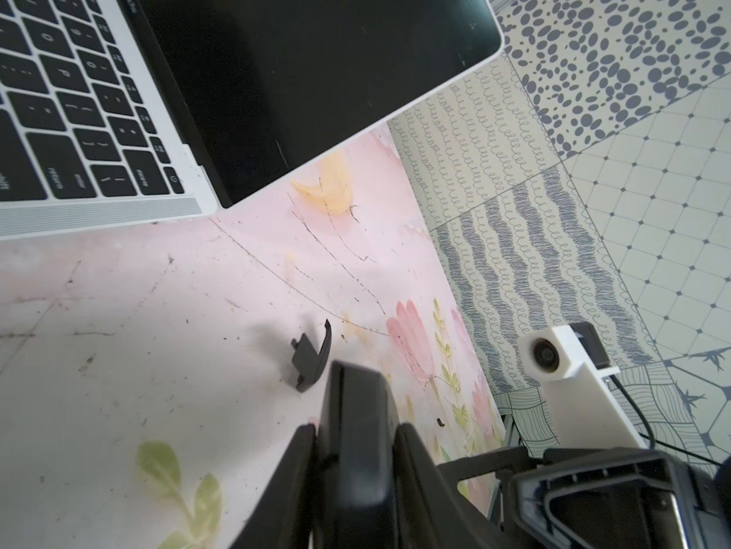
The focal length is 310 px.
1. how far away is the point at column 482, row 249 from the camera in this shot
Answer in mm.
Maybe 669 millimeters.
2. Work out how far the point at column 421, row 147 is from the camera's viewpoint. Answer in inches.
28.9 inches.
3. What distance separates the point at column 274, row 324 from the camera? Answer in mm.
Somewhere near 222 millimeters.
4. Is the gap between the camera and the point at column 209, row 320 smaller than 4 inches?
no
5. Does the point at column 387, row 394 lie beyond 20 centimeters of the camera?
no
